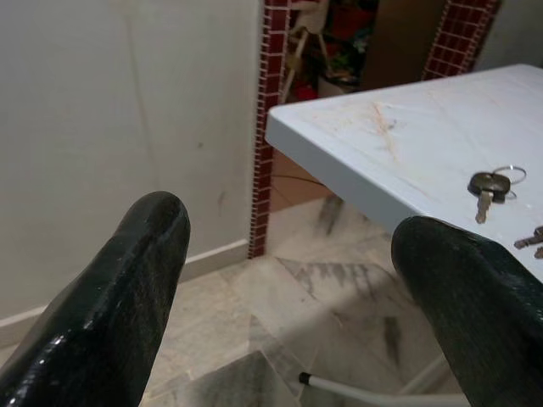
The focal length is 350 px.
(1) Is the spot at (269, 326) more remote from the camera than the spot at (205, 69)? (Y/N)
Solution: Y
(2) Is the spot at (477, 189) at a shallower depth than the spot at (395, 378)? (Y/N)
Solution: Y
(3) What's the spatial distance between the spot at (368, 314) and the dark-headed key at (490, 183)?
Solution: Around 80.6 centimetres, point to point.
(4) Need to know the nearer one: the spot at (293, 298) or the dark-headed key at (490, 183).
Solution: That's the dark-headed key at (490, 183).
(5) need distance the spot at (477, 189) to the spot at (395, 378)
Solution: About 73.8 centimetres apart.
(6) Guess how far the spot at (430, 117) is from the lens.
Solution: About 49.3 centimetres from the camera.
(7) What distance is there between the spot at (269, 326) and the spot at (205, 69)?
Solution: Best guess: 70.6 centimetres.
